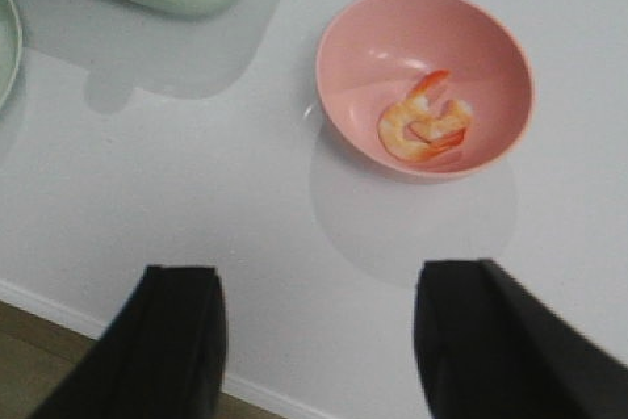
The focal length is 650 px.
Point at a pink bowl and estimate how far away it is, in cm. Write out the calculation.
Position in the image: (397, 34)
Opposite edges: (334, 18), (511, 145)
Apparent size = √((511 − 334)² + (145 − 18)²) = 218 px
Real size ≈ 13.0 cm
Distance = focal length × real size / apparent size = 650 × 13.0 / 218 = 38.8 cm
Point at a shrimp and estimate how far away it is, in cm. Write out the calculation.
Position in the image: (440, 132)
Opposite edges: (385, 147), (457, 100)
Apparent size = √((457 − 385)² + (147 − 100)²) = 86 px
Real size ≈ 5.9 cm
Distance = focal length × real size / apparent size = 650 × 5.9 / 86 = 44.6 cm
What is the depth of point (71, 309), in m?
0.36
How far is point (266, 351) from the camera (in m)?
0.36
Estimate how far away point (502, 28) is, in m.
0.41
